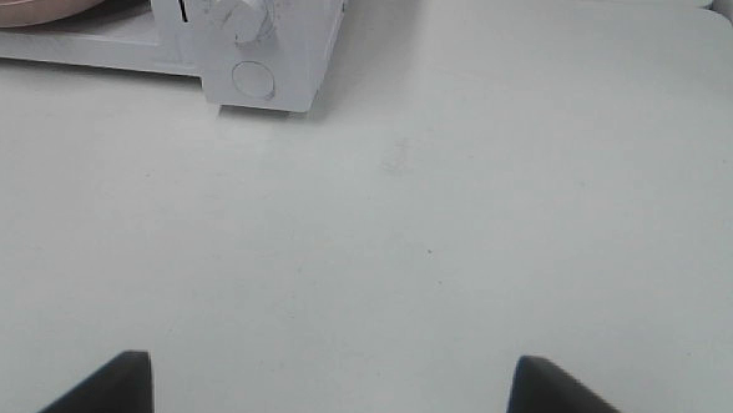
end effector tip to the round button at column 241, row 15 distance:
37.8 cm
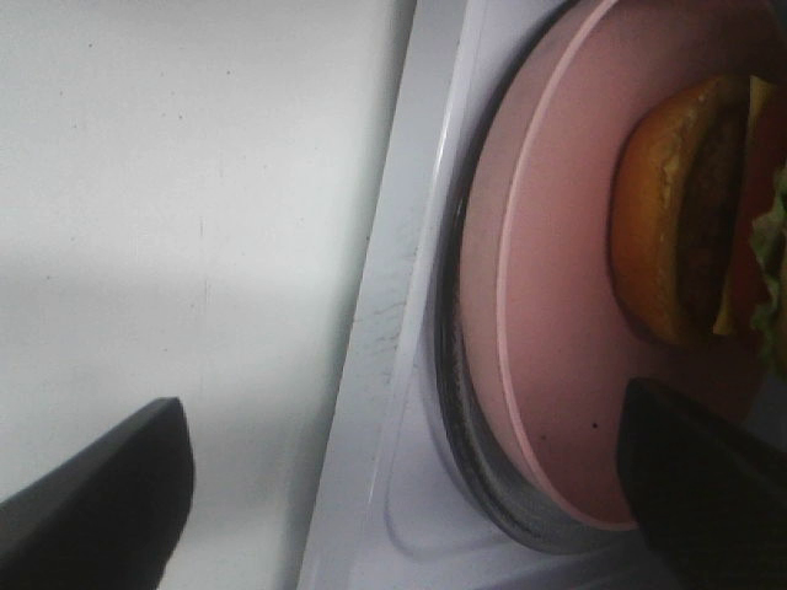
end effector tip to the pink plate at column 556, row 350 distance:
14.2 cm
